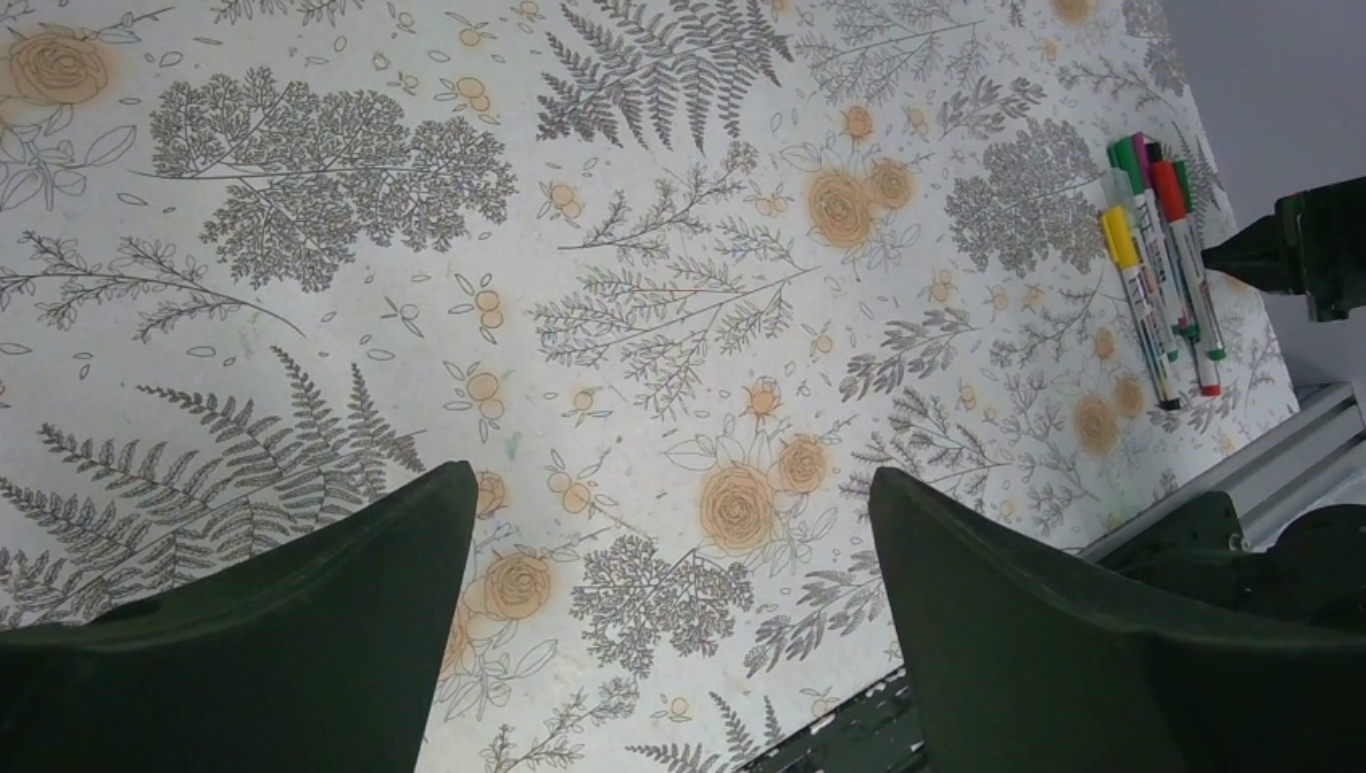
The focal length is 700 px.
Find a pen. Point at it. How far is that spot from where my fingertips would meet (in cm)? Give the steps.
Where the fingertips would meet: at (676, 481), depth ≈ 14.9 cm
Pen: at (1112, 221), depth ≈ 46.2 cm
Forward = object depth − fingertip depth = 46.2 − 14.9 = 31.3 cm
Right of the fingertips ≈ 28.9 cm
Down from the fingertips ≈ -13.5 cm
Straight-line distance = √(forward² + right² + down²) = √(31.3² + 28.9² + (-13.5)²) = 44.7 cm
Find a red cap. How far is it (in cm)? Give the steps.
Pixel: (1163, 173)
Opposite edges: (1158, 161), (1177, 219)
Span in the image = √((1177 − 1158)² + (219 − 161)²) = 61 px
Real span ≈ 4.2 cm
Depth = focal length × real span / span in the image = 700 × 4.2 / 61 = 48.2 cm
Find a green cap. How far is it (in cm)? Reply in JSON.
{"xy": [1121, 152], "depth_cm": 47.2}
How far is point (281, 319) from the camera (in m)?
0.26
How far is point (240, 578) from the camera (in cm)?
8.5
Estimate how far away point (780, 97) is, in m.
0.37
